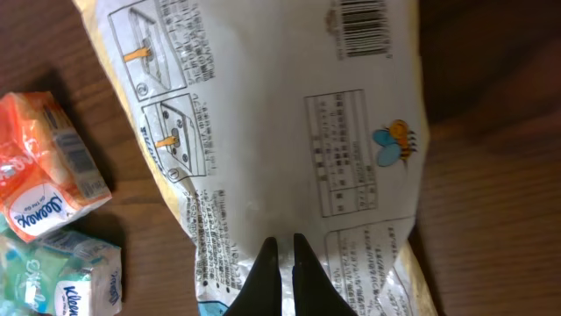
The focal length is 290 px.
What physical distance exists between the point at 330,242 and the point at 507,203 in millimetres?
86

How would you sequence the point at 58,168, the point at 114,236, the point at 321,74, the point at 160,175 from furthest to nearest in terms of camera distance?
the point at 114,236 → the point at 58,168 → the point at 160,175 → the point at 321,74

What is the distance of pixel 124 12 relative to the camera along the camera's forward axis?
0.10 m

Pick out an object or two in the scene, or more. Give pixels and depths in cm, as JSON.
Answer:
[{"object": "snack bag", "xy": [264, 132], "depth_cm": 9.7}, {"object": "orange packet", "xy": [44, 167], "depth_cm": 15.5}]

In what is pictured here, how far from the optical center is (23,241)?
170 mm

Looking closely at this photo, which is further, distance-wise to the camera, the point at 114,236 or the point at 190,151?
the point at 114,236

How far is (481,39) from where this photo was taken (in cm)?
11.3

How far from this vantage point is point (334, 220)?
96 millimetres

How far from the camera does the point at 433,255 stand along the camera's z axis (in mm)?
135

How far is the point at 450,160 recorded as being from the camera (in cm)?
12.5

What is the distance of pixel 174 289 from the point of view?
0.593 ft

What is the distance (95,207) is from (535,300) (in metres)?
0.23

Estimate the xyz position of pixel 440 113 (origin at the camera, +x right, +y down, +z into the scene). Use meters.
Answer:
(0.070, -0.019, 0.122)

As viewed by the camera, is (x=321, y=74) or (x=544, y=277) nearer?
(x=321, y=74)

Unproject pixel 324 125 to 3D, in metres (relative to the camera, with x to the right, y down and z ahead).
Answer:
(0.016, -0.011, 0.095)

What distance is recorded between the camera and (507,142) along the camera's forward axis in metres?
0.12

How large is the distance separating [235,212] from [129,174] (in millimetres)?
102

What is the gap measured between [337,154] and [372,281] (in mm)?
46
